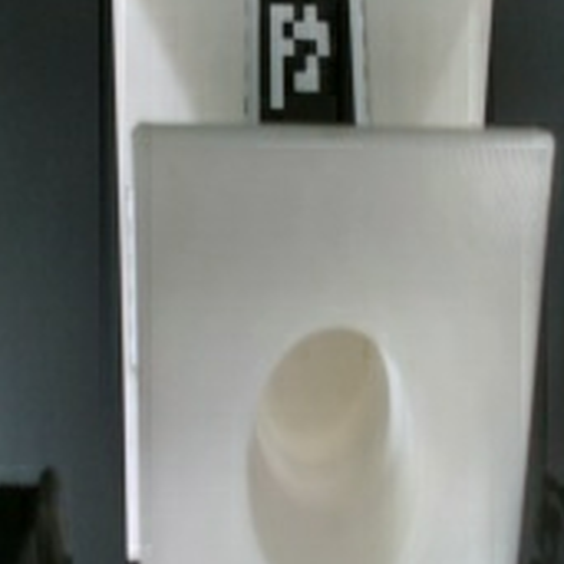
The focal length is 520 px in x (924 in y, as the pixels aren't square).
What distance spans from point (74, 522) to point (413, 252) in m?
0.112

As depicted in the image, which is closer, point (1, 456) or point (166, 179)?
point (166, 179)

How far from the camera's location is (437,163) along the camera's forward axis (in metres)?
0.072

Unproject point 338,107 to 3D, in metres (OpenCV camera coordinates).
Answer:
(0.013, -0.023, 0.121)

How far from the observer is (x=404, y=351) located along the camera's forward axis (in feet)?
0.250

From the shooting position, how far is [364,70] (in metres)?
0.122

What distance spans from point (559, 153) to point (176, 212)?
4.32 inches

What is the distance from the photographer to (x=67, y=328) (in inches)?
5.37

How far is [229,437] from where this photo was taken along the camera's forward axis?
75 millimetres

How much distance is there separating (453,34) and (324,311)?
75 millimetres

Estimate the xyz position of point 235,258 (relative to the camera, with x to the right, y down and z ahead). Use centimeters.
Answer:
(-0.6, -0.2, 7.1)

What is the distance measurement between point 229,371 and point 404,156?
29 mm

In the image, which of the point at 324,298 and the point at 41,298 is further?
the point at 41,298

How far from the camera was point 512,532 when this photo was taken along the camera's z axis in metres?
0.081

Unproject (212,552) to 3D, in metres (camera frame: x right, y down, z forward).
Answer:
(-0.010, 0.022, 0.077)

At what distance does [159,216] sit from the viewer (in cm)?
6.9

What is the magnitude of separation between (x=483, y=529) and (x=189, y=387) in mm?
45

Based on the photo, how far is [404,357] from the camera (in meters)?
0.076

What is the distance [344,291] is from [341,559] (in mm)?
26

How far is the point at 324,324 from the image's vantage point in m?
0.074
